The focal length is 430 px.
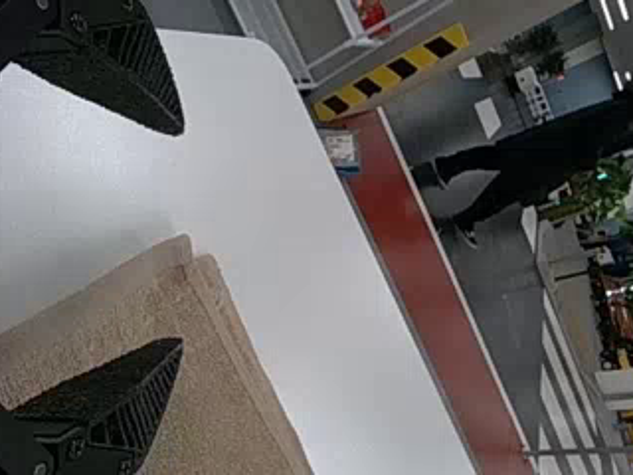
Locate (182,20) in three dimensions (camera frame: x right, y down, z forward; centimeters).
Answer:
(-50.7, -83.0, 167.1)

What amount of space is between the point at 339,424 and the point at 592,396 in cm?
737.7

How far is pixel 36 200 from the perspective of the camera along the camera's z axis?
0.24 m

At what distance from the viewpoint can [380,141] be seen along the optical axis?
285.2 cm

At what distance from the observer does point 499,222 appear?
4.88m

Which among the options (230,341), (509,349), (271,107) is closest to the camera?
(230,341)

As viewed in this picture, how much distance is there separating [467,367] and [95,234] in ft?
9.68

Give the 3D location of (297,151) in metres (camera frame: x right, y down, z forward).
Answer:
(-0.019, -0.090, 0.452)

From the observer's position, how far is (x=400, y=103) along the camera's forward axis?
3414 mm

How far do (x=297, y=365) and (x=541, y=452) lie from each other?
3.50 metres

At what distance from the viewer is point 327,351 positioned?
39.0cm

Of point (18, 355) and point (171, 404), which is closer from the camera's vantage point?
point (18, 355)

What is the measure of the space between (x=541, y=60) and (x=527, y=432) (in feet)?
27.38

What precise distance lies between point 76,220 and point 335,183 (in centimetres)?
29.4

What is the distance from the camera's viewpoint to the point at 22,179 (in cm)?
23.6

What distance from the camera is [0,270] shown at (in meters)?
0.22

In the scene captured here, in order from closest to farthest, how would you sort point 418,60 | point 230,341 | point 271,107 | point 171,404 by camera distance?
point 171,404 < point 230,341 < point 271,107 < point 418,60

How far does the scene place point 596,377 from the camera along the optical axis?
6.45 meters

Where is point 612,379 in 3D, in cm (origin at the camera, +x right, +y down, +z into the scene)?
(461.9, 221.5, 629.6)

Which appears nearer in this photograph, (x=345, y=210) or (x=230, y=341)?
(x=230, y=341)

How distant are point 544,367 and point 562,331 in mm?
1862

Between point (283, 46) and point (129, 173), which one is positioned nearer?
point (129, 173)

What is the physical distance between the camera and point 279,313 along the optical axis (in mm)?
357
